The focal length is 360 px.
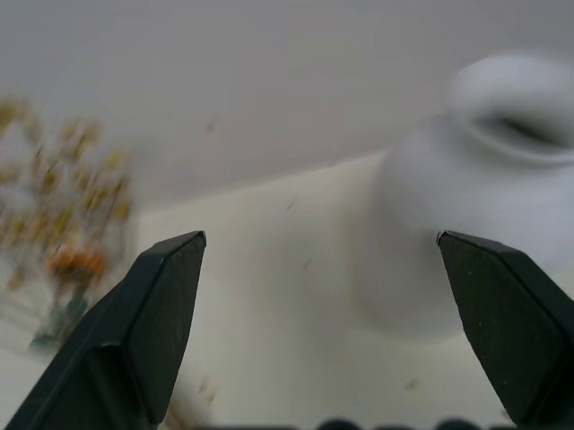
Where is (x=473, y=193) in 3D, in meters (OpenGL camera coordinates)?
(0.062, 0.007, -0.116)

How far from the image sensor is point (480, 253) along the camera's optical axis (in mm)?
83

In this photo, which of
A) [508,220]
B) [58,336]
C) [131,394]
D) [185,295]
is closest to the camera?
[131,394]

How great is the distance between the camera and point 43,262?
0.26m

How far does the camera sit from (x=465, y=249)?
0.09 m

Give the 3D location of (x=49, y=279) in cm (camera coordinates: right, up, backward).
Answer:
(-17.2, -4.6, -25.2)

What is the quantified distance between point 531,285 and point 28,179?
0.35 metres

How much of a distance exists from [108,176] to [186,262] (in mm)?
246

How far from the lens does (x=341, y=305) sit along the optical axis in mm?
231

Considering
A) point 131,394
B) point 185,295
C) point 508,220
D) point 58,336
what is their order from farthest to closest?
point 58,336, point 508,220, point 185,295, point 131,394

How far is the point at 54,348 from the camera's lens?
227 millimetres

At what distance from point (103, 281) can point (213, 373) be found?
0.11 metres

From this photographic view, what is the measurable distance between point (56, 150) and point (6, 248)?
3.72 inches

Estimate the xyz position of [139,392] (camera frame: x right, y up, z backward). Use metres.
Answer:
(-0.027, -0.032, -0.064)

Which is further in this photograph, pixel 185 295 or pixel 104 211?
pixel 104 211

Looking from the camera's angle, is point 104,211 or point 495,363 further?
point 104,211

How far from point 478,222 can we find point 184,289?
0.10 meters

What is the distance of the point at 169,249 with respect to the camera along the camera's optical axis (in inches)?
3.20

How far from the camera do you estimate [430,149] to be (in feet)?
0.41

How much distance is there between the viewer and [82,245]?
265 mm

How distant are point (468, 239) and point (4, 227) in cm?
32.7

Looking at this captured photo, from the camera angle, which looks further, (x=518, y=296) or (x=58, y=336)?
(x=58, y=336)

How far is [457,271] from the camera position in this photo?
0.314ft
